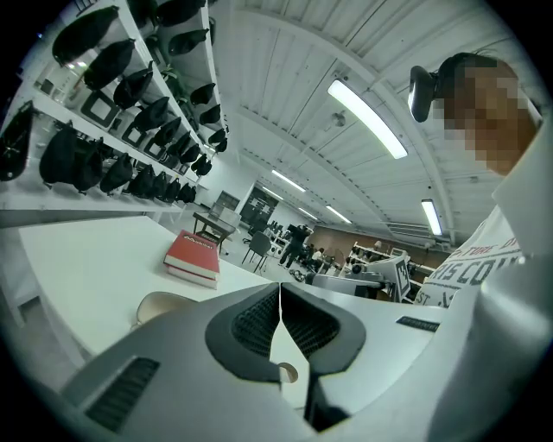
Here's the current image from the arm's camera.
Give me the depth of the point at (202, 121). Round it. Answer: From the lens, the point at (202, 121) is about 97 cm away.
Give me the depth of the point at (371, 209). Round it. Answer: From the lens, the point at (371, 209) is about 300 cm away.
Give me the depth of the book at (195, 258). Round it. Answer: From the lens, the book at (195, 258) is about 37 cm away.
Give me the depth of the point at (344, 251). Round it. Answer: From the lens, the point at (344, 251) is about 418 cm away.
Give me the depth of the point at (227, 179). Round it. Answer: From the lens, the point at (227, 179) is about 400 cm away.
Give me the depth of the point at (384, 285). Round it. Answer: From the lens, the point at (384, 285) is about 15 cm away.
